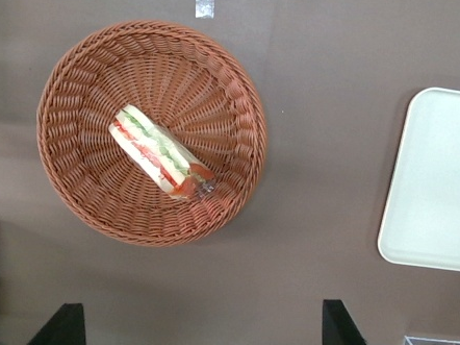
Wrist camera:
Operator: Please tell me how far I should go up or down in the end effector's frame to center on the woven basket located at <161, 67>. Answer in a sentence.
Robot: The gripper's vertical error to the woven basket located at <161, 67>, expressed in its own frame, is 11.1 centimeters up.
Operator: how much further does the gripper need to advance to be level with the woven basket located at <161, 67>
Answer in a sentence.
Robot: The along-axis distance from the fingertips to the woven basket located at <161, 67> works out to 40.2 centimeters.
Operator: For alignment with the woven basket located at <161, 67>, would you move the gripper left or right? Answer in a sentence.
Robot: In the photo, the woven basket located at <161, 67> is found to the left of the gripper.
